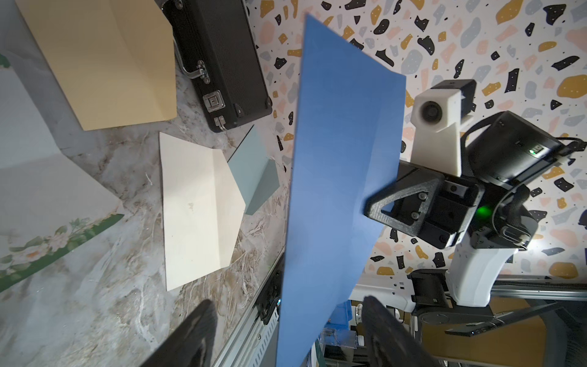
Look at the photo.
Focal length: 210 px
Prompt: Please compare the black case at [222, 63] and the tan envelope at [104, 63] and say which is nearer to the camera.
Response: The tan envelope.

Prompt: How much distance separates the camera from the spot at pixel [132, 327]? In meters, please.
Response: Looks like 0.247 m.

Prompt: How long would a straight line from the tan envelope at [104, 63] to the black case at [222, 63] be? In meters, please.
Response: They're about 0.170 m apart.

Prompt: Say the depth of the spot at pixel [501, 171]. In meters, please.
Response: Approximately 0.217 m.

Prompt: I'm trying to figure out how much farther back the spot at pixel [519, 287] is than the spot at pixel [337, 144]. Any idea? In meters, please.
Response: 0.536 m more distance.

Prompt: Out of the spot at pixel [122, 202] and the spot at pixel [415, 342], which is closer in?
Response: The closer one is the spot at pixel [415, 342].

